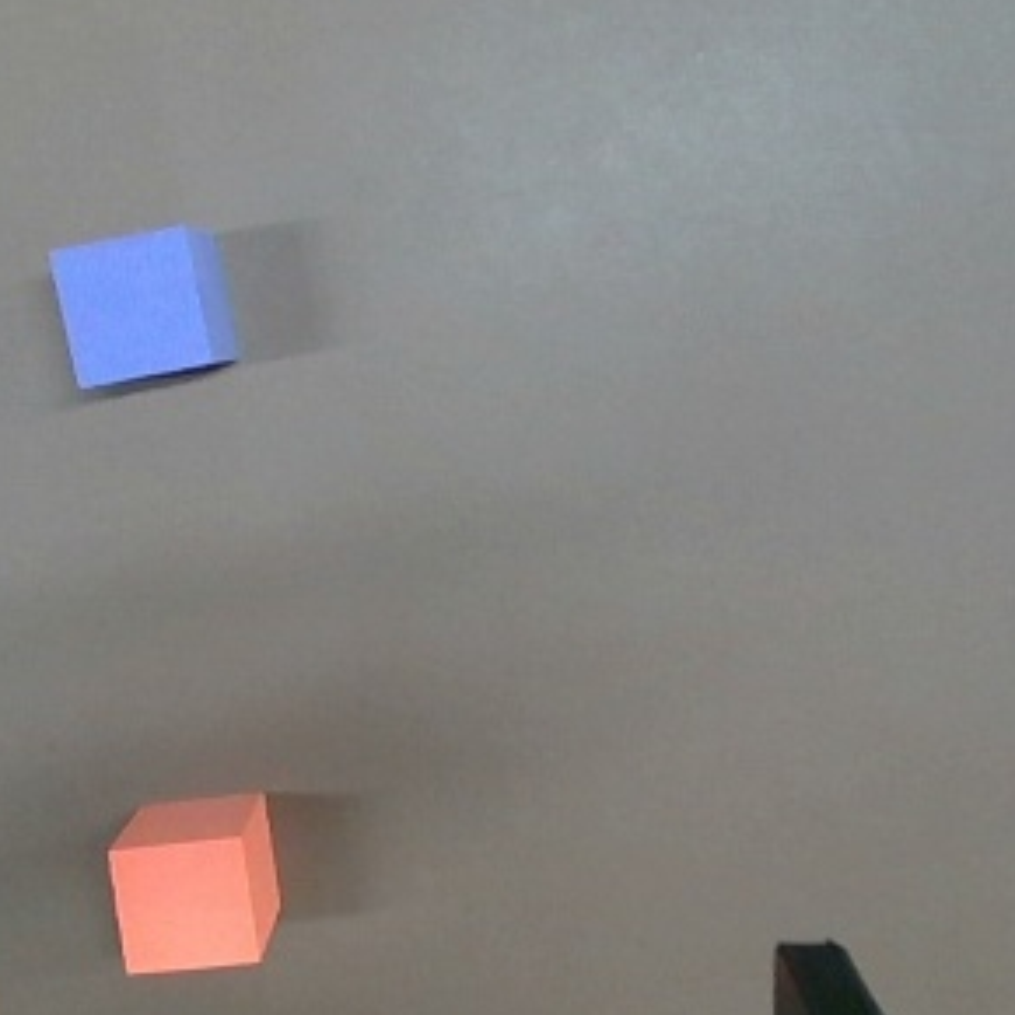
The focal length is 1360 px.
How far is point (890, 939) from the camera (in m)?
0.669
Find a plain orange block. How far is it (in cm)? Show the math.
Pixel: (190, 859)
Opposite edges: (187, 804), (202, 967)
Size in the image = sqrt((202 - 187)^2 + (967 - 804)^2) = 164 px
True size ≈ 7.6 cm
Distance = focal length * true size / size in the image = 1360 * 7.6 / 164 = 63.0 cm
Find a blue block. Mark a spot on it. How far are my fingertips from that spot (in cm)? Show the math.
Where the fingertips would meet: pixel (378, 971), depth ≈ 16.4 cm
Blue block: pixel (145, 295), depth ≈ 57.7 cm
Ahead = object depth - fingertip depth = 57.7 - 16.4 = 41.3 cm
Right of the fingertips ≈ -12.6 cm
Down from the fingertips ≈ -13.7 cm
Total distance = sqrt(ahead^2 + right^2 + down^2) = sqrt(41.3^2 + (-12.6)^2 + (-13.7)^2) = 45.3 cm
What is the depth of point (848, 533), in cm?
64.2
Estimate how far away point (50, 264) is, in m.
0.635
